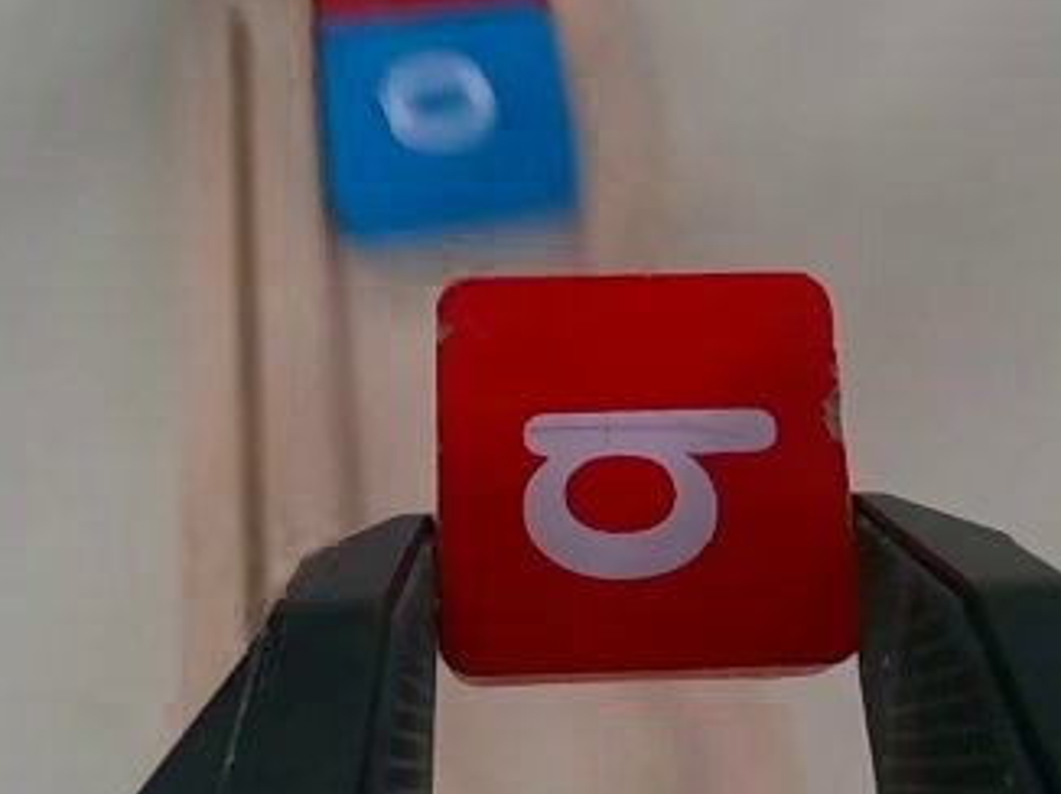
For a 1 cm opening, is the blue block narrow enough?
No

